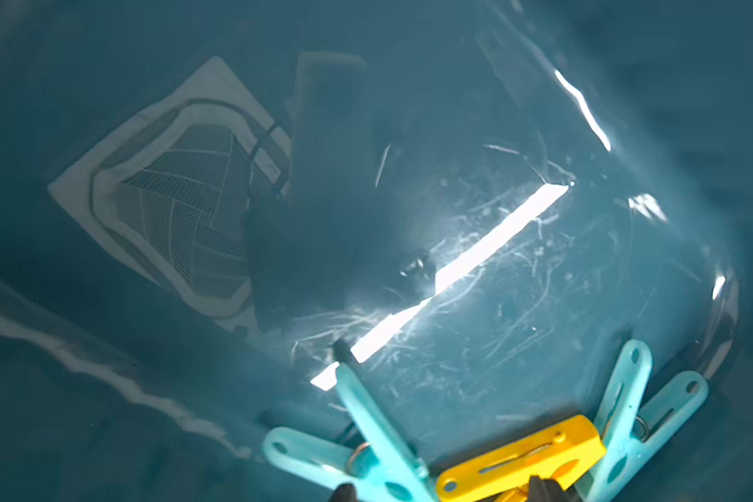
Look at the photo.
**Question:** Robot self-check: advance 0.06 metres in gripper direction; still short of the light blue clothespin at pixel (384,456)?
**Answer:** No

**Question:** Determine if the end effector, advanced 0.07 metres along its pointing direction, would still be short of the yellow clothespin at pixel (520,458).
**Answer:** No

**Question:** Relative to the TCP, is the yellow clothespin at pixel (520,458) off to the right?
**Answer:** Yes

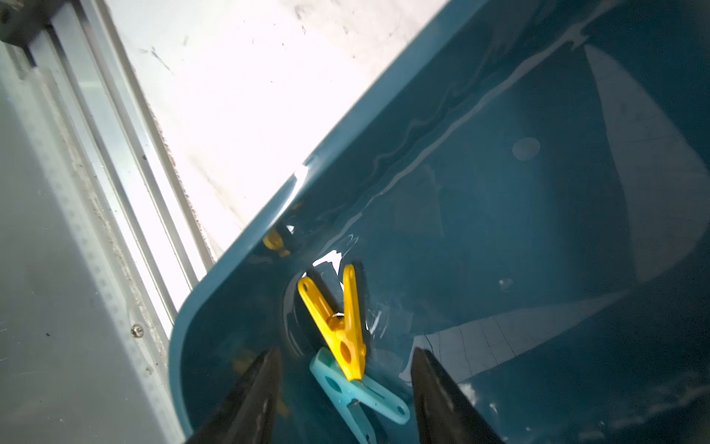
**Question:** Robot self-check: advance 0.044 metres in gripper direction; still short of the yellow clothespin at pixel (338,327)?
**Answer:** No

